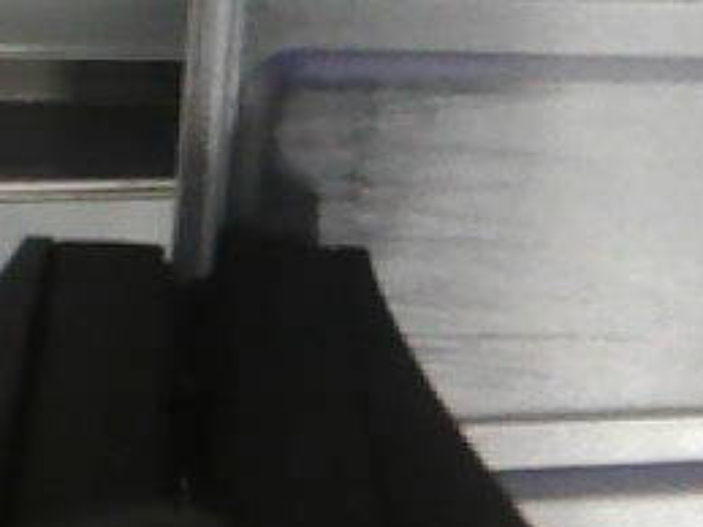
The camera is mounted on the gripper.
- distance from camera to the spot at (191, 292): 5 in
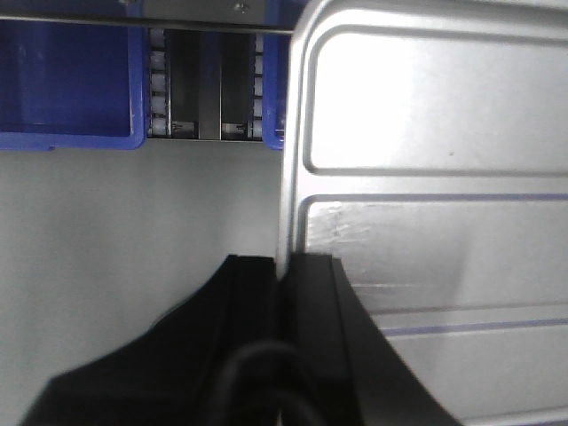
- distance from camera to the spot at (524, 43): 5 in
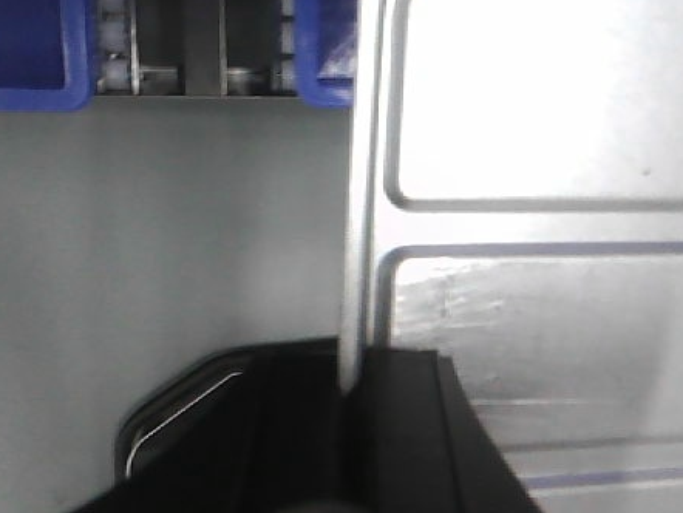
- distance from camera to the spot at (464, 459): 4 in
